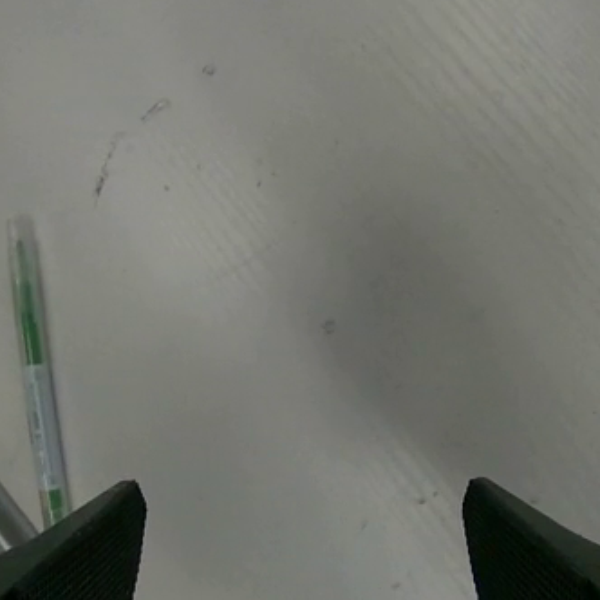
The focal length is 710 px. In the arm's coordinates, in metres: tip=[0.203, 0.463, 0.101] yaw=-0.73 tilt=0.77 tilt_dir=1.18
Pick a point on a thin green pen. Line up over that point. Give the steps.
Thin green pen: pixel (20, 230)
Spot straight below the gripper: (387, 412)
Error right in the picture ≈ -0.135 m
Error up in the picture ≈ 0.060 m
Picture right, in the arm's axes = (cos(yaw), sin(yaw)) = (cos(-0.73), sin(-0.73)) = (0.745, -0.667)
Picture up, in the arm's axes = (-sin(yaw), cos(yaw)) = (0.667, 0.745)
Move = error right × picture right + error up × picture up = -0.135 × (0.745, -0.667) + 0.060 × (0.667, 0.745) = (-0.061, 0.135) m
Goal = tip + move = (0.203, 0.463) + (-0.061, 0.135) = (0.142, 0.598) m
Length of the move = √((-0.061)² + 0.135²) = 0.148 m
Already lined up (within 0.02 m)? 0.148 ≥ 0.02, so no
